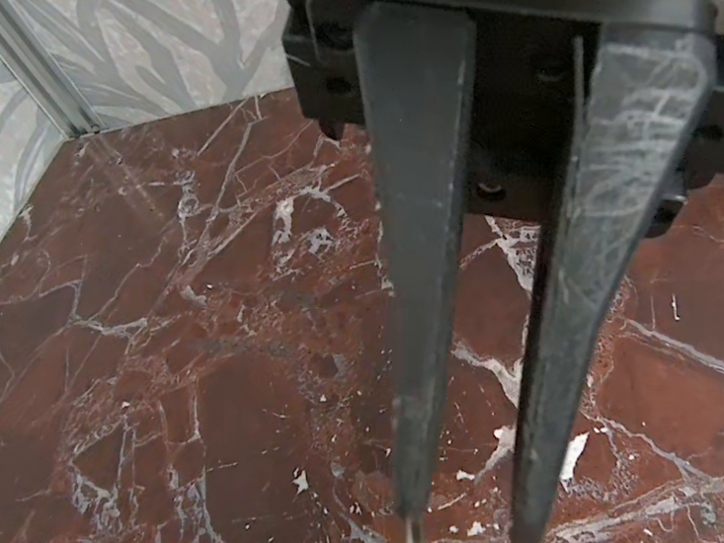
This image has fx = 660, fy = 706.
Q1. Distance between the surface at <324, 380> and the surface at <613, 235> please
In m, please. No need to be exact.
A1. 0.36

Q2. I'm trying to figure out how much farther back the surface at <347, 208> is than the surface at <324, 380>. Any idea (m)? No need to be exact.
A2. 0.10

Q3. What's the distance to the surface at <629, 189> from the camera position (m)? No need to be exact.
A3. 0.10

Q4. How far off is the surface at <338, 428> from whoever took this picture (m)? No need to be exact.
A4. 0.42

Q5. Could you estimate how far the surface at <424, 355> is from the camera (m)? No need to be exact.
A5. 0.11

